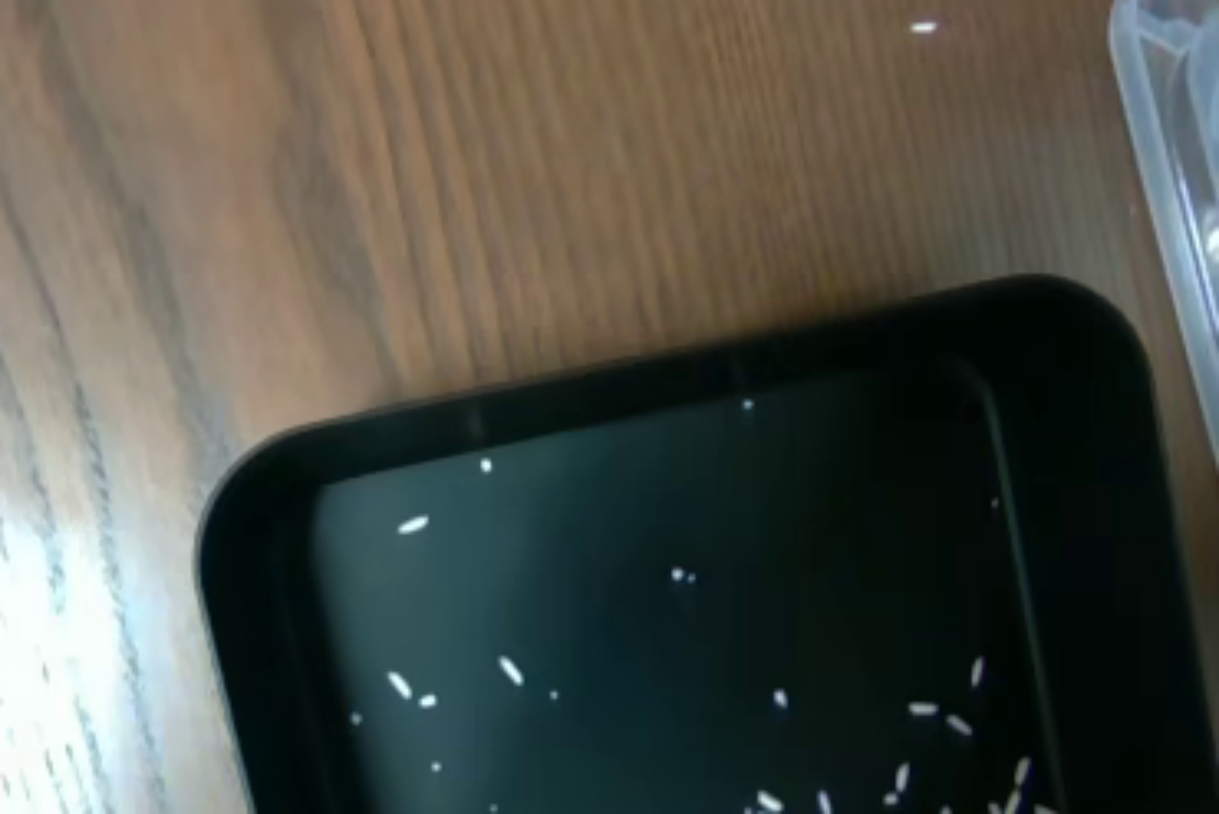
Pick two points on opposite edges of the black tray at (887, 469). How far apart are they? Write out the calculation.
Actual size ≈ 19.0 cm
Edge pixels: (247, 789), (1188, 621)
Size in pixels = √((1188 - 247)² + (789 - 621)²) = 956 px
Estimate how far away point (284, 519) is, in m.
0.229
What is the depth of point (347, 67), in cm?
23.2
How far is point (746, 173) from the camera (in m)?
0.242
